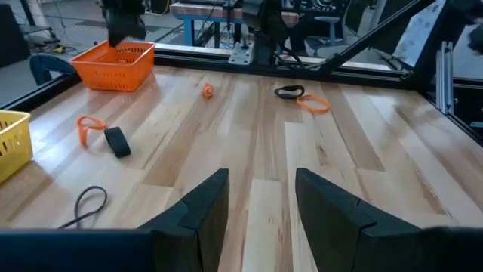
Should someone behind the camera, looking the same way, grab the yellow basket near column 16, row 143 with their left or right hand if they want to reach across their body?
Right.

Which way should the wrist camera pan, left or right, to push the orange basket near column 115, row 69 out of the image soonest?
Right.

